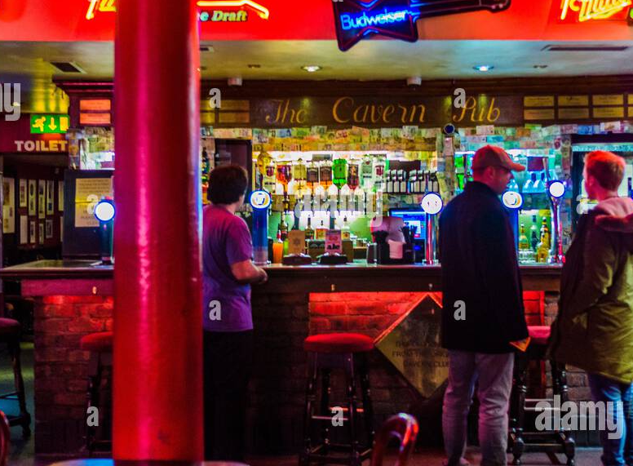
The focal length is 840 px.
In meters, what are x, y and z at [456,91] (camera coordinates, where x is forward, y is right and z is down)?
(8.39, 1.41, -1.42)

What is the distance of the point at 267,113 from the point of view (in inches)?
331

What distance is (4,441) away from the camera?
9.84 feet

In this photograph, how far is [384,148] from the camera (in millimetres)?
8815

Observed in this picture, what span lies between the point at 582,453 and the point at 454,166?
3.71m

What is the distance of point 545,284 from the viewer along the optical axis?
5803mm

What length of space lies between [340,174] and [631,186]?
325 centimetres

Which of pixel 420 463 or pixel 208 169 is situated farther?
pixel 208 169

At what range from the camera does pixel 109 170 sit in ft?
24.3

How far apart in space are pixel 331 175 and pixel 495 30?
300cm

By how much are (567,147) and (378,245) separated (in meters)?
3.49

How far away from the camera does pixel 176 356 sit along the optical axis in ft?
10.2

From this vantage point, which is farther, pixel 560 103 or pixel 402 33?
pixel 560 103

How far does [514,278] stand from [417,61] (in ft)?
10.4

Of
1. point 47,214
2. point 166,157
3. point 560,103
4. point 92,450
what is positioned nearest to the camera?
point 166,157

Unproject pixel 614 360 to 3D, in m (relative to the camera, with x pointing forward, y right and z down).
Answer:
(4.57, 1.65, 0.70)

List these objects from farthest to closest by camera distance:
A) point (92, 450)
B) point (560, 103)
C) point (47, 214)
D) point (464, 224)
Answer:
point (47, 214) > point (560, 103) > point (92, 450) > point (464, 224)

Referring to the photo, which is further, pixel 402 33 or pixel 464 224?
pixel 402 33

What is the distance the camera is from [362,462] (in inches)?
224

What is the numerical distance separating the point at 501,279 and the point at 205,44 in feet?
10.4

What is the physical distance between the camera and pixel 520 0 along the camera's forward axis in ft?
20.8

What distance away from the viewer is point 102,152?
27.5ft

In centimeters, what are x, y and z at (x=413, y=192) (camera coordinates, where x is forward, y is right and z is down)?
(889, 103, -43)
